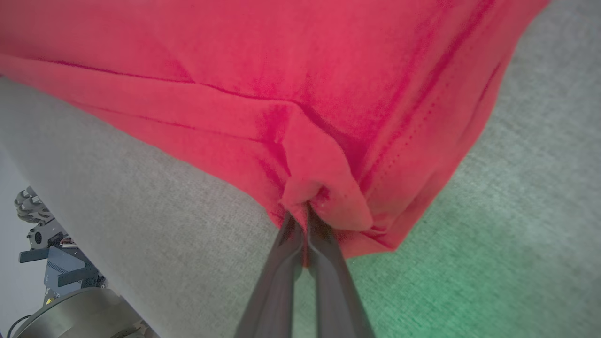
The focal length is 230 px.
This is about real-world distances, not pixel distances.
Query: Let me check the distance from point <128, 263> to point <252, 91>. A rough figure will do.
Result: 13 cm
Query: How much distance separates the camera from point <128, 263>? A rough figure will do.
Result: 13 cm
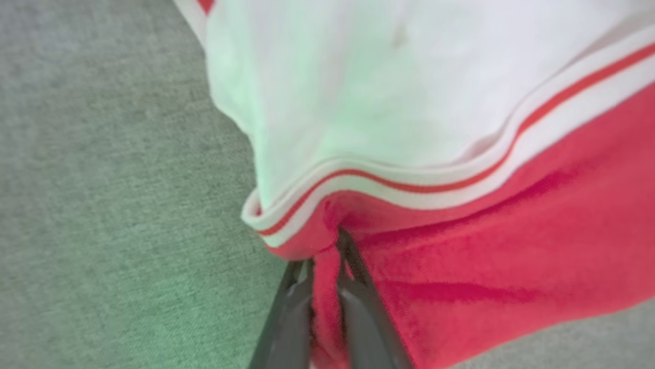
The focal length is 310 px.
Query: Let me check the distance from point <133, 143> to point <41, 339>. A rough figure will do.
Result: 7 cm
Query: How much distance separates the camera from point <133, 143>? A rough figure will do.
Result: 9 cm
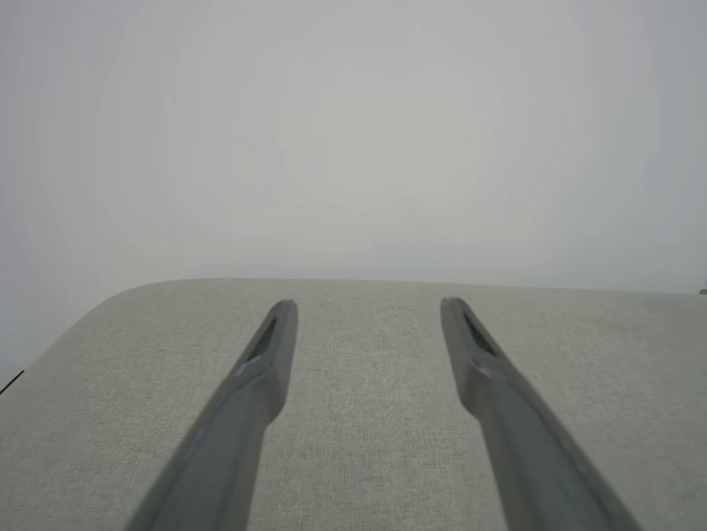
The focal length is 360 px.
Query: Let me check the distance from point <452, 108> to point <308, 136>. A rough figure will do.
Result: 22 cm
Query: How much distance separates the camera from point <599, 419>? A rough figure will do.
Result: 26 cm
